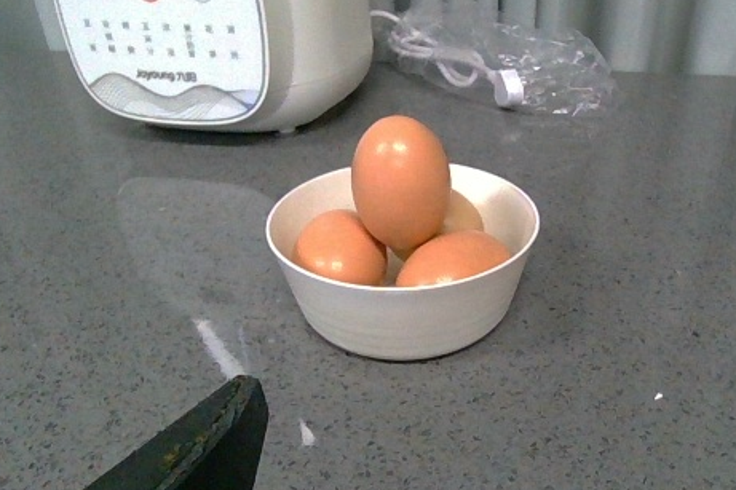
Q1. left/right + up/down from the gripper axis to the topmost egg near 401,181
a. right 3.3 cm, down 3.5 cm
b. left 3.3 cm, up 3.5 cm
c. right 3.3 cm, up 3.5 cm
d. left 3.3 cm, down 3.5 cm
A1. d. left 3.3 cm, down 3.5 cm

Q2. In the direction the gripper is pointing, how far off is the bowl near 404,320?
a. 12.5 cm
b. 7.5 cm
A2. a. 12.5 cm

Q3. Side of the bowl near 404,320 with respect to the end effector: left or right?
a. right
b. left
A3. b. left

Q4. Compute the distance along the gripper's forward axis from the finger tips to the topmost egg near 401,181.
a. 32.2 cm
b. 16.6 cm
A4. b. 16.6 cm

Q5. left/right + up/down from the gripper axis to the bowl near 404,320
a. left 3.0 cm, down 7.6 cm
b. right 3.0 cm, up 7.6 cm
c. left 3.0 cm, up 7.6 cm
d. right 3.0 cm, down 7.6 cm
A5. a. left 3.0 cm, down 7.6 cm

